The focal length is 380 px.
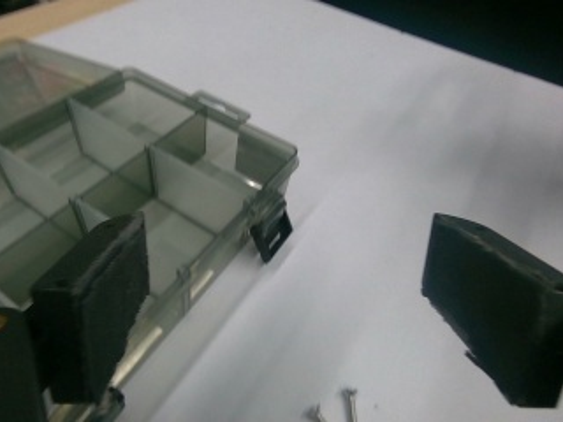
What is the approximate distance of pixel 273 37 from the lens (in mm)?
387

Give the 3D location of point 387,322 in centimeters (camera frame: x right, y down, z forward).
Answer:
(5.5, 5.8, 20.2)

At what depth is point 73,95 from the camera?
214 mm

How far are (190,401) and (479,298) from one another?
129mm

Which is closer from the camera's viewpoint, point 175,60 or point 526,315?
point 526,315

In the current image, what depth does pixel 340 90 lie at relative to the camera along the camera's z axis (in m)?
0.34

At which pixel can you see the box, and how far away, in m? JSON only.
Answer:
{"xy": [268, 162], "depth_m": 0.228}

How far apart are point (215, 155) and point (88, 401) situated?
7.72 inches

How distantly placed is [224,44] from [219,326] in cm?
28.3

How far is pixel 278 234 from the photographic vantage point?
0.21 meters

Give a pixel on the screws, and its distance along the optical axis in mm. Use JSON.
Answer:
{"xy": [352, 405], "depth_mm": 170}

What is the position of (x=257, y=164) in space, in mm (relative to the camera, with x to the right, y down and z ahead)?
(-15, -29, 233)

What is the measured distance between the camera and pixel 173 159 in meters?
0.19

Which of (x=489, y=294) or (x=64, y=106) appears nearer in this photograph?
(x=489, y=294)

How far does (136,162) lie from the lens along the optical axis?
7.58 inches

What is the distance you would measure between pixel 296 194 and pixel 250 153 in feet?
0.14

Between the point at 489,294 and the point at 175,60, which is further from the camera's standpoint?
the point at 175,60

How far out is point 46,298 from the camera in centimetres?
5.9

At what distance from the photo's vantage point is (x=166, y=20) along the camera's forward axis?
1.248 ft
